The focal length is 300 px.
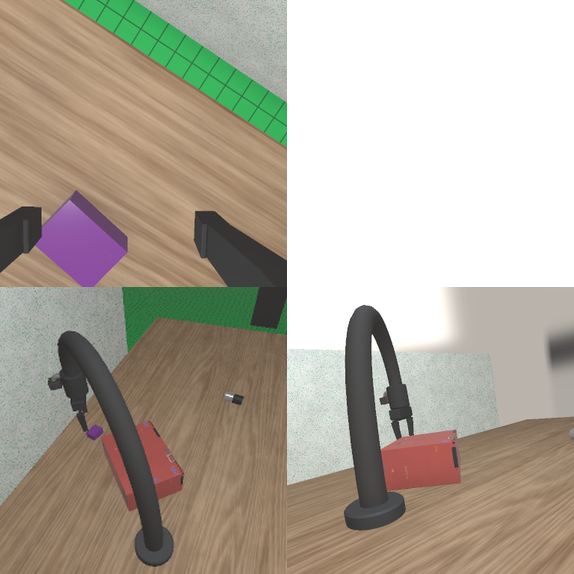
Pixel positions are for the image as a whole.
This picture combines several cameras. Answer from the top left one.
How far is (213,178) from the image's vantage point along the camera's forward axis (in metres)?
0.189

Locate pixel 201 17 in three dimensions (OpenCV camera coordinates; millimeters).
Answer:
(117, -255, 620)

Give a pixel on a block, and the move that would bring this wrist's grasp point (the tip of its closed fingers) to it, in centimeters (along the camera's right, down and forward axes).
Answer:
(82, 241), offset (-2.2, 1.6, 2.5)

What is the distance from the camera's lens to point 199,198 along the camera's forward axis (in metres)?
0.190

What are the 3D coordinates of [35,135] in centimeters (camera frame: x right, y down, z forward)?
(-6.5, -0.5, 18.1)

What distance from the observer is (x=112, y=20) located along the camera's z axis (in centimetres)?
75.4

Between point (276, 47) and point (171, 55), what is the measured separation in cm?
28.0

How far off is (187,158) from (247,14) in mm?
412

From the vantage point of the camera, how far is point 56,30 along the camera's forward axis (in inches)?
6.90

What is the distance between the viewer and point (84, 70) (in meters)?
0.178

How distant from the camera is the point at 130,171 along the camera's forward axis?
0.186 meters

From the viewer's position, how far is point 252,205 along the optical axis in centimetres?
19.2

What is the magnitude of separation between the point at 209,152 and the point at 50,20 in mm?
122

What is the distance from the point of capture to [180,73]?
0.776 m
